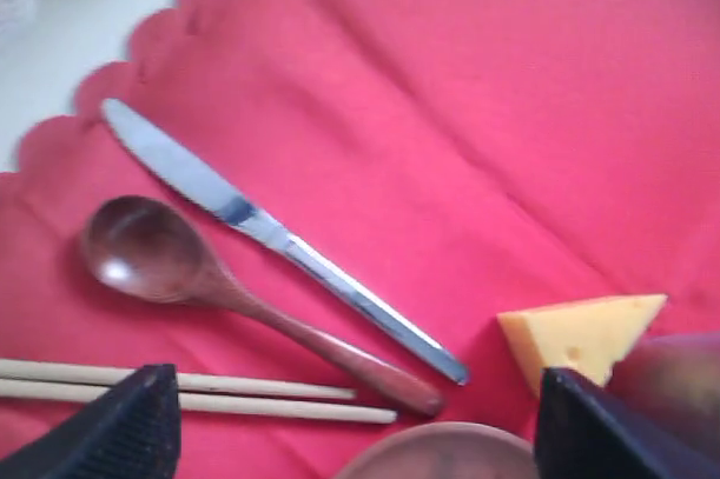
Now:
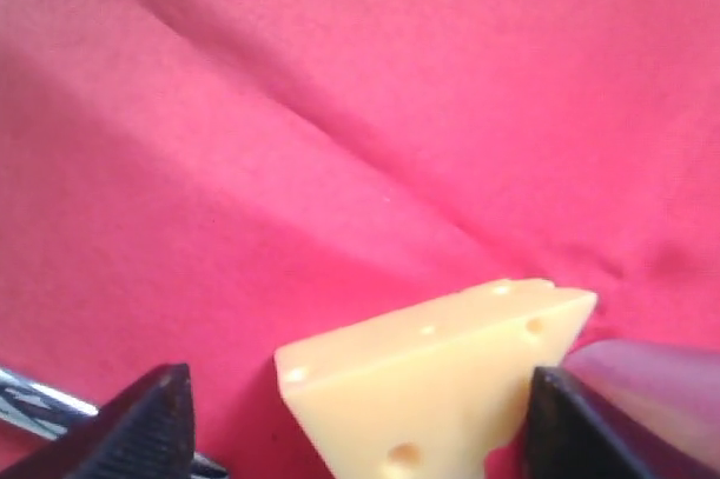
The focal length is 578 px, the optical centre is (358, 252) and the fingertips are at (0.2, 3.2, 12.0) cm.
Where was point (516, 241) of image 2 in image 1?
[617, 275]
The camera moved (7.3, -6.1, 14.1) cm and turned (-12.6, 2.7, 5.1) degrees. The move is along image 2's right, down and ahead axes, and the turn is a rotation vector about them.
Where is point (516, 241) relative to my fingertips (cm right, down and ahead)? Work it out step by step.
Same point in image 1: (617, 275)
Lens distortion: small
Corrected for the turn = (617, 275) rotated by (12.6, -2.7, -5.1) degrees = (585, 126)
Parallax in y = 126 − 241 = -115 px
Pixels from centre = 126 − 252 = -126 px
Depth = (focal length × move down − pixels from centre × move ahead) ÷ parallax = (578 × (-6.1) − (-126) × 14.1) ÷ (-115) = (-3525.8 − (-1776.6)) ÷ (-115) = -1749.2 ÷ (-115) = 15.2 cm
Right of the camera = (x − centre x) × depth ÷ focal length = (516 − 358) × 15.2 ÷ 578 = 4.2 cm
Down from the camera = (y − centre y) × depth ÷ focal length = (241 − 252) × 15.2 ÷ 578 = -0.3 cm
From the fingertips = (right, down, depth) − fingertips = (4.2, -0.3, 15.2) − (0.2, 3.2, 12.0) = (4.0, -3.5, 3.2) cm
Between the fingers? no
